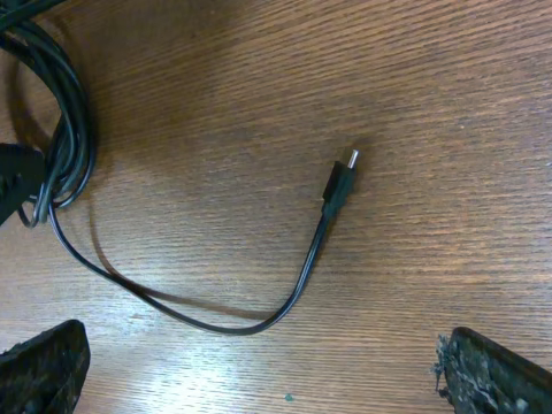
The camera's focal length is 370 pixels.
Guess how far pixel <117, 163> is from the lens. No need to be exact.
20 cm
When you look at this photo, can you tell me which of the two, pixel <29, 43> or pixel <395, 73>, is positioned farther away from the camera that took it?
pixel <29, 43>
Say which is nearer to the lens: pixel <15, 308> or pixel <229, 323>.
pixel <229, 323>
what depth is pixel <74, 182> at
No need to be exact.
21 cm
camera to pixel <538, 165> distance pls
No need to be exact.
12 cm
